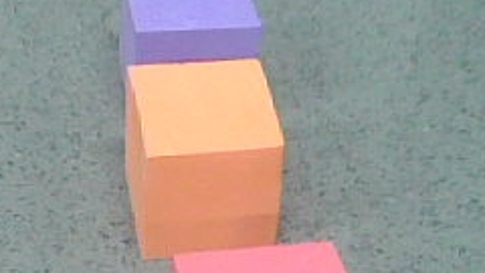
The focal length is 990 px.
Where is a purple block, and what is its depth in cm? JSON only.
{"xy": [190, 11], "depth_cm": 47.5}
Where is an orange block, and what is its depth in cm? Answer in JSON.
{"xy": [203, 130], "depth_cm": 40.5}
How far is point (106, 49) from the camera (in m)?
0.550
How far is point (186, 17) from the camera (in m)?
0.472
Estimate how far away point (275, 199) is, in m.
0.416
